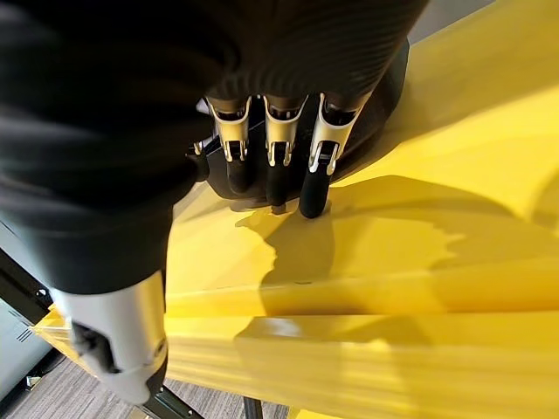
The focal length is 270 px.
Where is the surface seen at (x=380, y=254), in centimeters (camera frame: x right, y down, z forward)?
(4.1, 1.1, 10.0)

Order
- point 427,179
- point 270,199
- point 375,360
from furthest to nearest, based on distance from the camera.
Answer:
point 270,199
point 427,179
point 375,360

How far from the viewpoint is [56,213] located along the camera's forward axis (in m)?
0.048

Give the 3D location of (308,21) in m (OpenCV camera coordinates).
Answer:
(0.009, -0.041, 0.056)

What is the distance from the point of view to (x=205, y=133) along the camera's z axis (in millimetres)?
62

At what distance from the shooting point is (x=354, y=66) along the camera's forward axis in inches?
2.83

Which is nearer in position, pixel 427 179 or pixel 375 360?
pixel 375 360

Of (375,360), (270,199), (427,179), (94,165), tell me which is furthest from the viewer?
(270,199)

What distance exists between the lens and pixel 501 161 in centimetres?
10.2

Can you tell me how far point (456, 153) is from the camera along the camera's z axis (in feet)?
0.394

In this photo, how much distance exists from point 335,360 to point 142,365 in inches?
2.39

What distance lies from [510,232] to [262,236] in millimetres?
114

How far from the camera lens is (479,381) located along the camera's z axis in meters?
0.069

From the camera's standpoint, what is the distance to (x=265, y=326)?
11.2 centimetres

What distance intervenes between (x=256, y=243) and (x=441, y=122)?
0.395ft

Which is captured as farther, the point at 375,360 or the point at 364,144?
the point at 364,144

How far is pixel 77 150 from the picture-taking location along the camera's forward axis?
4.4 cm

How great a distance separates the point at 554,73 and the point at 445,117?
0.046 m

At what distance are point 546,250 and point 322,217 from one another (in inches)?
3.34

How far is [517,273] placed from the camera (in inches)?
2.78

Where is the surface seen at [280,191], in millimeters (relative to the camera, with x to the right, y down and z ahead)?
(9, -18, 162)

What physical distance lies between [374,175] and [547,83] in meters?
0.083

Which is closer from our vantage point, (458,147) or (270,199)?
(458,147)
